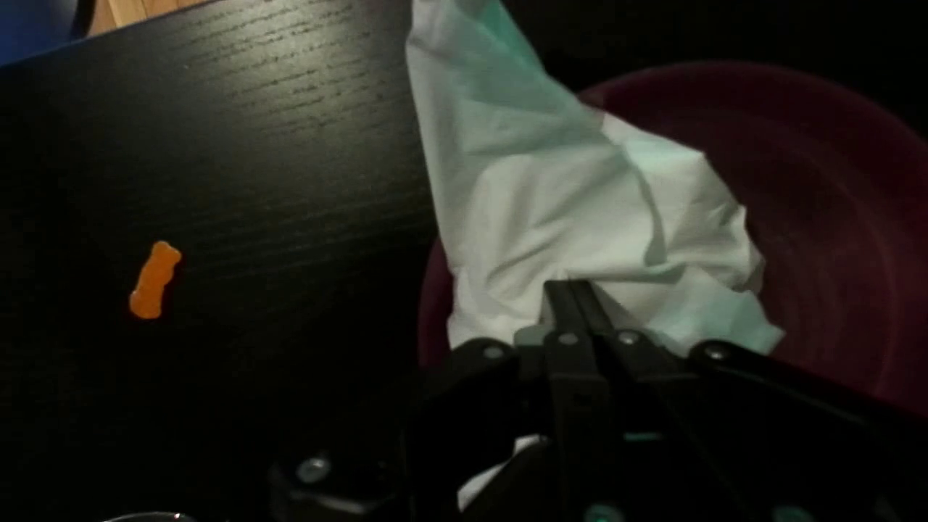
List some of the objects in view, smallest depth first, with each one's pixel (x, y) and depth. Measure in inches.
- dark red plate: [832, 185], 7.1 in
- orange gummy bear: [145, 300], 8.7 in

